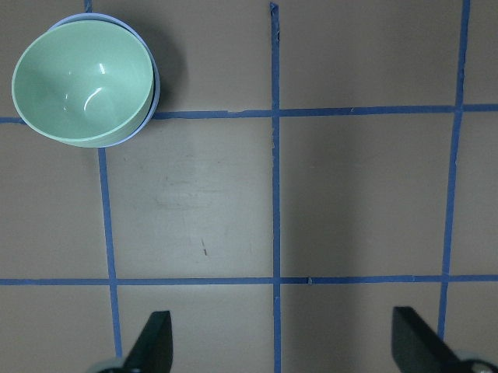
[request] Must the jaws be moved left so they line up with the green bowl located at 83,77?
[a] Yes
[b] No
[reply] [a]
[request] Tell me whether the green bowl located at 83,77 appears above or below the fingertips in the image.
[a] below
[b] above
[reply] [b]
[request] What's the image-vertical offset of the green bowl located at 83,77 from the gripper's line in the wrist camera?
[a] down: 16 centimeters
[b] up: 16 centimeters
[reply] [b]
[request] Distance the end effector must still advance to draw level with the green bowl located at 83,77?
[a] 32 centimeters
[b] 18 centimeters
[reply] [a]
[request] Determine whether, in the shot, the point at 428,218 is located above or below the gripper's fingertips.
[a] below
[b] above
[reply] [b]
